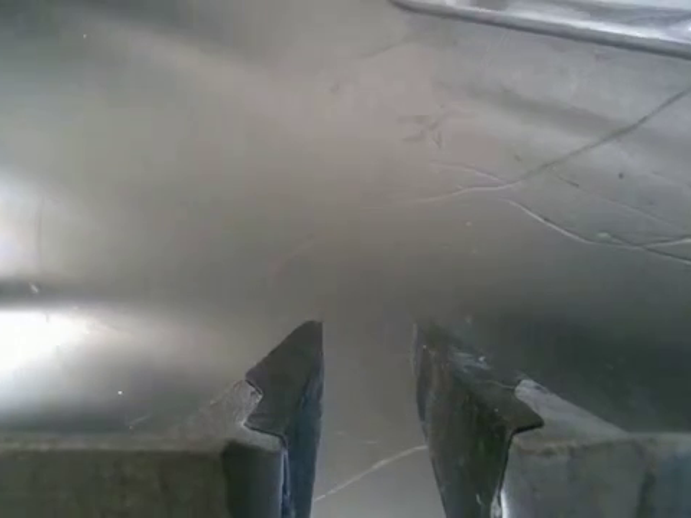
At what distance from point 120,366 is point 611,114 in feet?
0.79

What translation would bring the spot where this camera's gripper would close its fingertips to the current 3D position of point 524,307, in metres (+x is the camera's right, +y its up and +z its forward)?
(0.047, 0.006, 0.029)

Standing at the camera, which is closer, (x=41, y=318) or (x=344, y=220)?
(x=344, y=220)

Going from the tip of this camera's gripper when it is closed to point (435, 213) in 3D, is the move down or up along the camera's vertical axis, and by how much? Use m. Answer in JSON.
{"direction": "up", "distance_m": 0.034}

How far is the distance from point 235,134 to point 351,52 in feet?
0.20

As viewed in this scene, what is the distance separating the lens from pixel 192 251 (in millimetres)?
211

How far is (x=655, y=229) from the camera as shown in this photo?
12.2cm

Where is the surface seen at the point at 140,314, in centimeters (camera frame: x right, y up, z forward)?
(-10.4, -2.8, 23.1)

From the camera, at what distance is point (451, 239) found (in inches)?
5.87

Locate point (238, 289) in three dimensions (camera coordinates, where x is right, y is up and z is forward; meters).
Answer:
(-0.046, -0.013, 0.196)

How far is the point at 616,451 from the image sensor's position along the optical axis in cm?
4.2

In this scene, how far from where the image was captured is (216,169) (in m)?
0.20

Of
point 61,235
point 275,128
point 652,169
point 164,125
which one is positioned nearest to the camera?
point 652,169

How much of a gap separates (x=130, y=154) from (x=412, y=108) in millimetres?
154

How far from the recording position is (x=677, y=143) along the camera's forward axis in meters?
0.12

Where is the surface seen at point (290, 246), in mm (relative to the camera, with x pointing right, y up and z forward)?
(-22, 5, 182)

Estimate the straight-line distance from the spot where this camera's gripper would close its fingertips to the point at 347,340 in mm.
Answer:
60

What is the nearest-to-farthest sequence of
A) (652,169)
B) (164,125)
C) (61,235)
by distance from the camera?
(652,169) < (164,125) < (61,235)

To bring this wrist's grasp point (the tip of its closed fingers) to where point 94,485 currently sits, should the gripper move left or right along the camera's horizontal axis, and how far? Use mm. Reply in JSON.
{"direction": "left", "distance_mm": 25}

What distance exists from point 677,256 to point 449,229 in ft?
0.19

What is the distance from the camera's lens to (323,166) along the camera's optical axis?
17.4 centimetres

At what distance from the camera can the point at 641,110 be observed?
0.405 feet

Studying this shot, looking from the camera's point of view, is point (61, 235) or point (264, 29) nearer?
point (264, 29)

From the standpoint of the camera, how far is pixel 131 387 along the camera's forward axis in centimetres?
23.5

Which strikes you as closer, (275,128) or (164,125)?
(275,128)

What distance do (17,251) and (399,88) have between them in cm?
28.0
